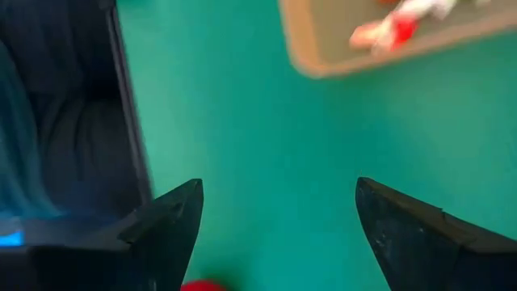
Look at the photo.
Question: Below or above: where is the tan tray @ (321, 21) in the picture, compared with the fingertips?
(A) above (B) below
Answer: A

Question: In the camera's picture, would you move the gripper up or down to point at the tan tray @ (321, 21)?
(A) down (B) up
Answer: B

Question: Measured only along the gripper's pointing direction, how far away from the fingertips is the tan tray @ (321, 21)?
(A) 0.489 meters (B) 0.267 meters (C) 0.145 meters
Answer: C

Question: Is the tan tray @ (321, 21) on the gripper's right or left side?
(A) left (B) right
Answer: B

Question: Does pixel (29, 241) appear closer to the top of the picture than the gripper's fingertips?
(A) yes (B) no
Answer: B

